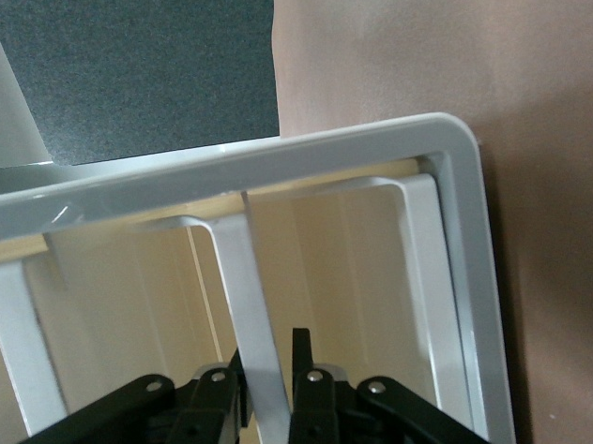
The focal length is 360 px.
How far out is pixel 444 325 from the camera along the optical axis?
0.423 ft

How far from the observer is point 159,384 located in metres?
0.110

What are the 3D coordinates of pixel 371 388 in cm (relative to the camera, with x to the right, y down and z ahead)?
(2.3, 5.1, 11.1)

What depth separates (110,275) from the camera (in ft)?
0.480

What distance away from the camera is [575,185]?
97 mm

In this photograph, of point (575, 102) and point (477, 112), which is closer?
point (575, 102)

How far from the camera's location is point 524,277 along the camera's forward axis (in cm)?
12.1

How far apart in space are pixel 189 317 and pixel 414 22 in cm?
17.7

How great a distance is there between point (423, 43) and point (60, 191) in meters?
0.148

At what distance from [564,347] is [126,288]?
0.164 meters

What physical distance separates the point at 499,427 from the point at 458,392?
18 millimetres

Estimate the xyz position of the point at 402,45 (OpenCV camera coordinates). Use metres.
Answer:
(0.050, -0.084, 0.172)

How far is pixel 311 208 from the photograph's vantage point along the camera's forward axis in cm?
24.6

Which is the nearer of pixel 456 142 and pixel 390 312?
pixel 456 142

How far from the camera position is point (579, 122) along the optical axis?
0.306 ft

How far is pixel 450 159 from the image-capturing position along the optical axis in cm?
11.8

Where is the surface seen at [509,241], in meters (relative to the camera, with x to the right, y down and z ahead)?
(0.074, 0.007, 0.125)

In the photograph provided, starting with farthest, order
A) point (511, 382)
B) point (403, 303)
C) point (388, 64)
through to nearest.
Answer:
point (403, 303), point (388, 64), point (511, 382)

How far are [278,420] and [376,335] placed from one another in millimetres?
130

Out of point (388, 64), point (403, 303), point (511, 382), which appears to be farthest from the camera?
point (403, 303)

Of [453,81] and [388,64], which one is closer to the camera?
[453,81]

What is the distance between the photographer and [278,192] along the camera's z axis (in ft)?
0.542

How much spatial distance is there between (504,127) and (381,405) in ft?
0.314
